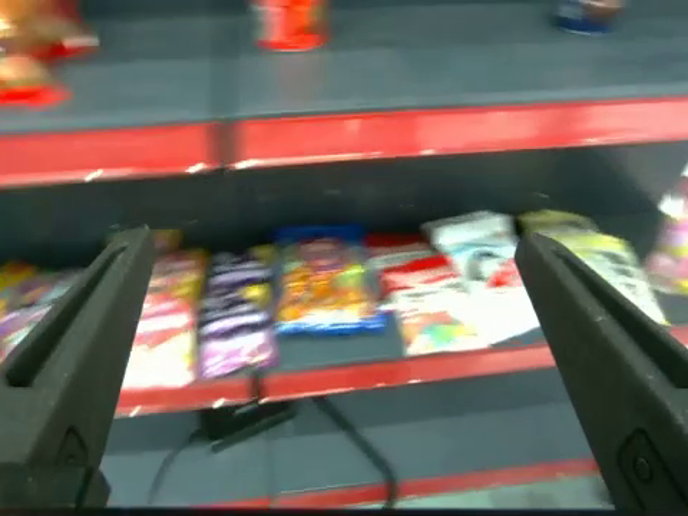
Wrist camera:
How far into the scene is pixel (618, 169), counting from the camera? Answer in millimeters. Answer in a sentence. Pixel (618, 169) appears at a camera distance of 939 mm.
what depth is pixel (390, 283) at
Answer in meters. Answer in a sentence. From the viewpoint of this photo, pixel (390, 283) is 0.778 m away.
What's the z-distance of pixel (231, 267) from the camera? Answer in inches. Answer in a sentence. The estimated depth of pixel (231, 267) from the camera is 31.8 in.
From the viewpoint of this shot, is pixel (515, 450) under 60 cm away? no
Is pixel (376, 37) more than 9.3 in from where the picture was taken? yes
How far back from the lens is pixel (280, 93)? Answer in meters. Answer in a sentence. Relative to the camera, pixel (280, 93) sits at a depth of 0.444 m.
